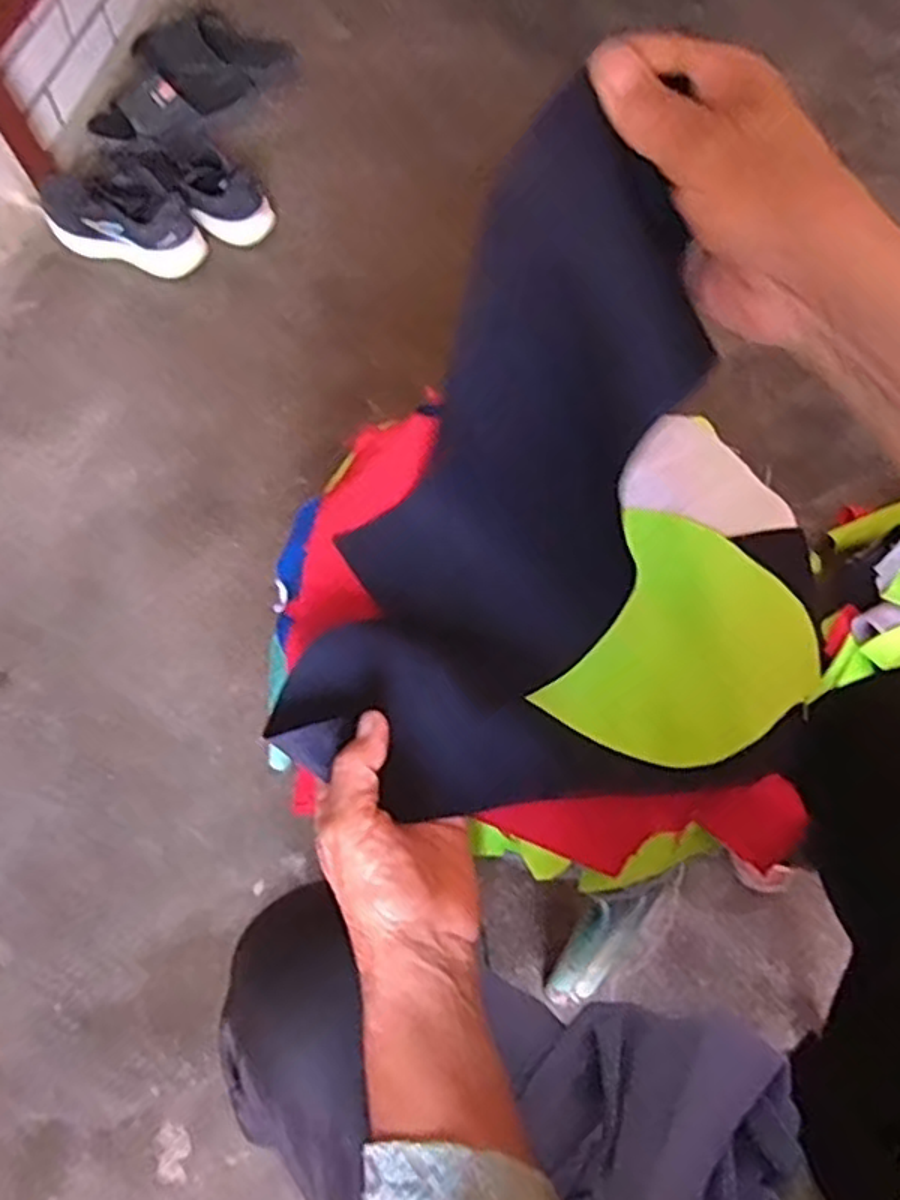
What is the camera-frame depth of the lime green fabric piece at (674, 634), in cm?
46.5
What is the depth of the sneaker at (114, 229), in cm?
119.5
